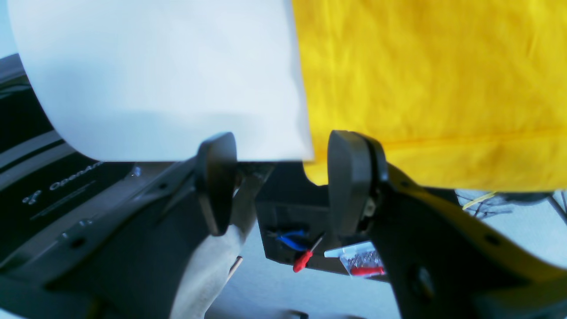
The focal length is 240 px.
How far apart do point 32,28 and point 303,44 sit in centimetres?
25.4

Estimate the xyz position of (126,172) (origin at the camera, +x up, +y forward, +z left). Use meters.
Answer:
(-0.048, 1.139, 0.768)

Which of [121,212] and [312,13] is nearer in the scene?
[121,212]

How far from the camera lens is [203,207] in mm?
89

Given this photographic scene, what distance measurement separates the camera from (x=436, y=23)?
0.12 metres

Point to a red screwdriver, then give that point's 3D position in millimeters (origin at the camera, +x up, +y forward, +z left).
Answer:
(303, 261), at (-264, 638, -39)

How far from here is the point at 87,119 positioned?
0.26m

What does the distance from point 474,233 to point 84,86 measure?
1.033 ft

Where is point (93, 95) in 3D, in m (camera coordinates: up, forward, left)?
(0.066, 0.236, 0.193)

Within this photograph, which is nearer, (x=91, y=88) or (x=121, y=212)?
(x=121, y=212)

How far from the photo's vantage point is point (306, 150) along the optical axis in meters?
0.18

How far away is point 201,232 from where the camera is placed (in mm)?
92

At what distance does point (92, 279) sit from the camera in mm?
53

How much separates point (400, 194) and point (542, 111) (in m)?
0.11

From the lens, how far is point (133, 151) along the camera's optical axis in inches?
10.32

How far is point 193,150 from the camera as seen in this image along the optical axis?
22.9 centimetres
